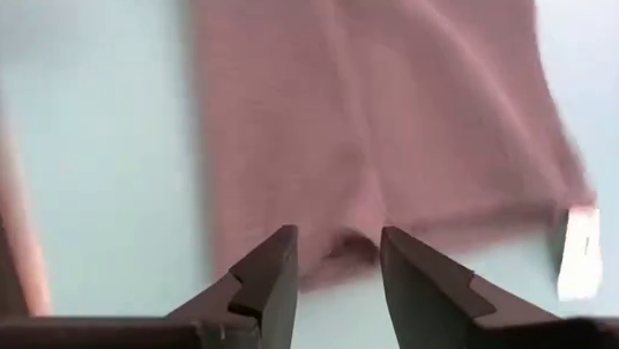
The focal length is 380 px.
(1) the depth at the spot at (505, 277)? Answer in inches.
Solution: 9.2 inches or so.
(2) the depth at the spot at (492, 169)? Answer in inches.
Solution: 10.1 inches or so.
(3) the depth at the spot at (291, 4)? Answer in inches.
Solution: 9.7 inches or so.
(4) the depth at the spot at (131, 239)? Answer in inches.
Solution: 6.9 inches or so.
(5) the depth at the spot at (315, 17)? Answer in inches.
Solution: 9.8 inches or so.
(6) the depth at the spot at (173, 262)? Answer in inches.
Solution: 7.0 inches or so.
